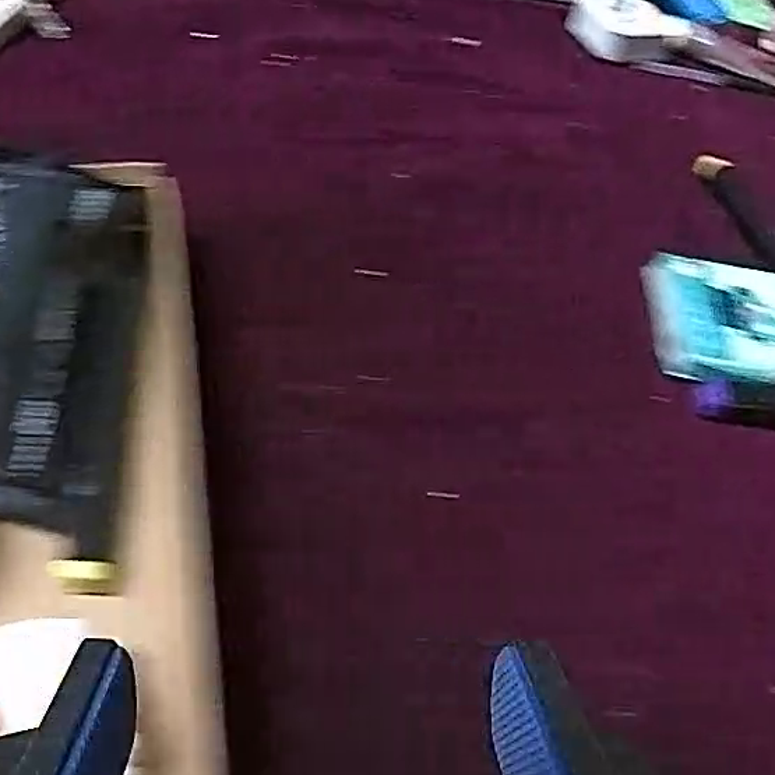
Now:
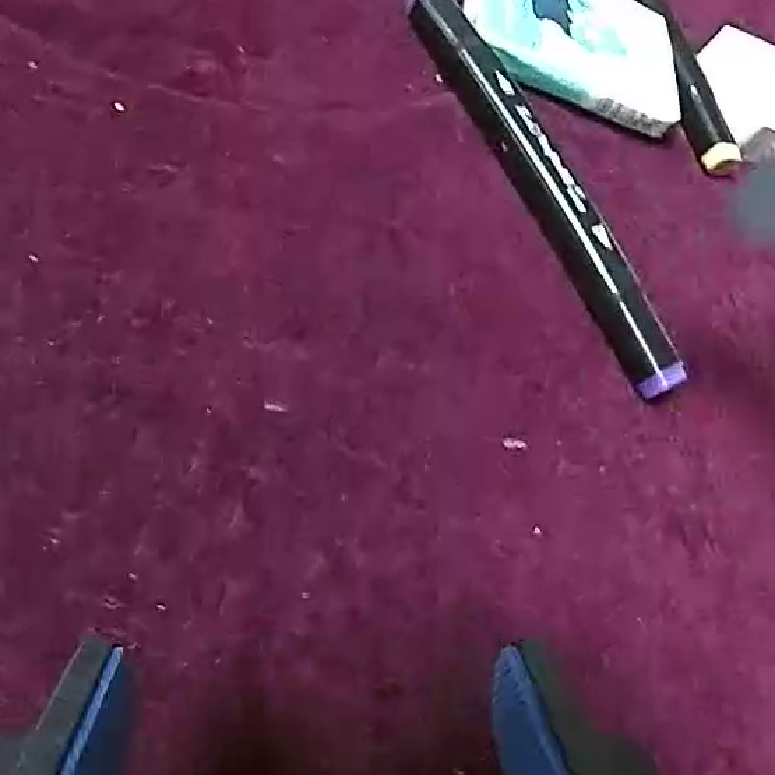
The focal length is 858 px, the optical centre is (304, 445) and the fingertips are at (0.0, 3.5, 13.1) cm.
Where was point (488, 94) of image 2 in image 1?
[708, 413]
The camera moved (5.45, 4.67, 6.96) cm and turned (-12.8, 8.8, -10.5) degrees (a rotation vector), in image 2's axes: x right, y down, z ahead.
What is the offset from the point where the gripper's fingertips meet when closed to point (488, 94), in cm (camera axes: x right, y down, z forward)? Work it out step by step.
In image 1: (708, 413)
Lens distortion: too large to triangulate
Depth by eye ≈ 23.2 cm
Right of the camera ≈ 5.4 cm
Down from the camera ≈ -10.3 cm
From the fingertips = (right, down, depth) - fingertips = (5.4, -10.3, 23.2) - (0.0, 3.5, 13.1) = (5.4, -13.8, 10.1) cm
Would closing now pinch that exact spot? no
